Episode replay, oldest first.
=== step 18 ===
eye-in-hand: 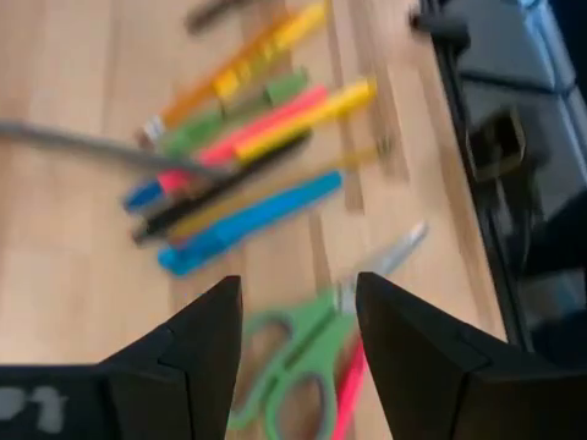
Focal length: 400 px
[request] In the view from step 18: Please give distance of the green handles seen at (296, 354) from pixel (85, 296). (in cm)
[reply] About 12.3 cm
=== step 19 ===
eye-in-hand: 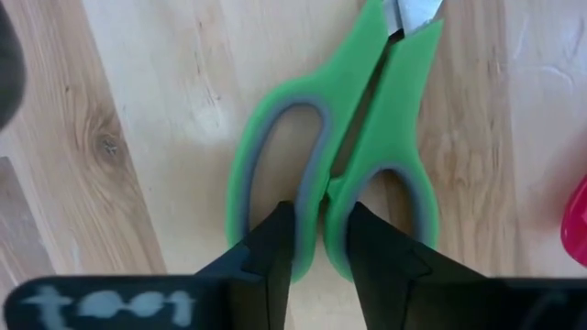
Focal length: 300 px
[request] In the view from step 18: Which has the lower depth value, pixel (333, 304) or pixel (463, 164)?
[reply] Pixel (333, 304)
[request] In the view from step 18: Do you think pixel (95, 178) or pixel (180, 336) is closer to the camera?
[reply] Pixel (180, 336)
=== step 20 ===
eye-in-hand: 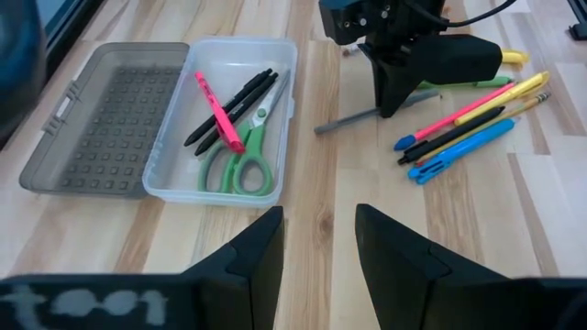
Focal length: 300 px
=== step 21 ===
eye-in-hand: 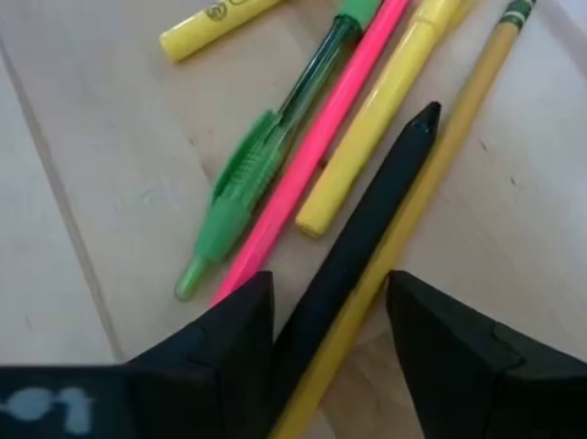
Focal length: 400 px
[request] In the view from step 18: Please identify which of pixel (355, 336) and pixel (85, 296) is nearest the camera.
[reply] Pixel (85, 296)
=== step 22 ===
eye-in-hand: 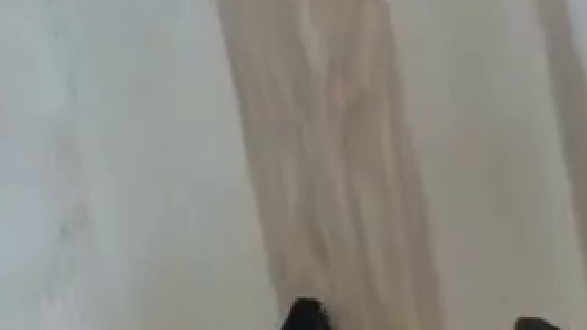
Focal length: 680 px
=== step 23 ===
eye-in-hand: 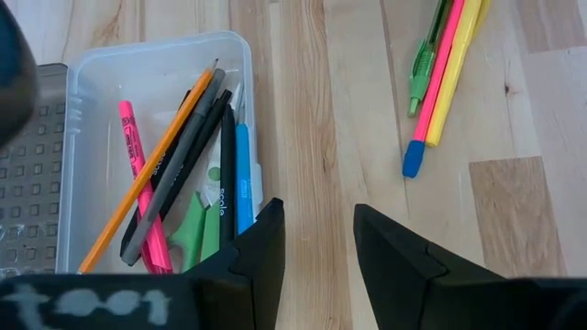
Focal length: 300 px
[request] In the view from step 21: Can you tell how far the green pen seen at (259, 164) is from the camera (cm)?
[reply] About 10.3 cm
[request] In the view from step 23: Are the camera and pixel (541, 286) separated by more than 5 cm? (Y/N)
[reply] N
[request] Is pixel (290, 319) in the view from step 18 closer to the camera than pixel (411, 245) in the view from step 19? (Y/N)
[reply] N
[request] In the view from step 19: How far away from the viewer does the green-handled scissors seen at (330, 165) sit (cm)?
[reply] About 8.6 cm
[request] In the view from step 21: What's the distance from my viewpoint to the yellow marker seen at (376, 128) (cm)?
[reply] About 10.3 cm
